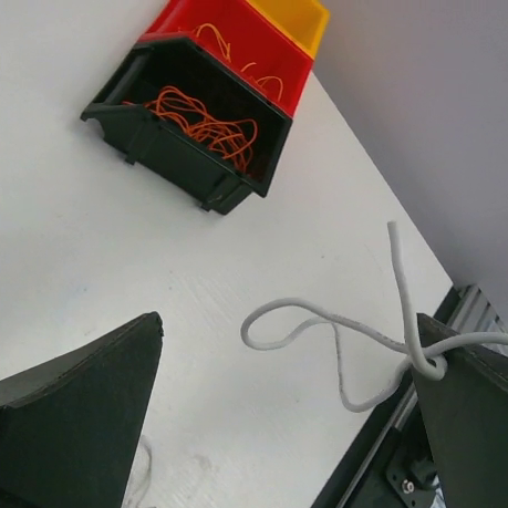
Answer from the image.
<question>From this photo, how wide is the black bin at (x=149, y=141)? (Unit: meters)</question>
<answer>0.132</answer>
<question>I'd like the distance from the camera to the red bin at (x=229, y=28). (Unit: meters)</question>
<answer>0.526</answer>
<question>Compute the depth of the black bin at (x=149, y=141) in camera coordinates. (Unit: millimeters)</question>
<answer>400</answer>
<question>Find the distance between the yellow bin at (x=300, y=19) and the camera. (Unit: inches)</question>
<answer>24.1</answer>
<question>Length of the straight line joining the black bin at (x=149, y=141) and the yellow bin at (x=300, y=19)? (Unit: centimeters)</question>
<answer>35.0</answer>
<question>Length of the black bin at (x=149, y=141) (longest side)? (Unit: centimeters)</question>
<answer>18.7</answer>
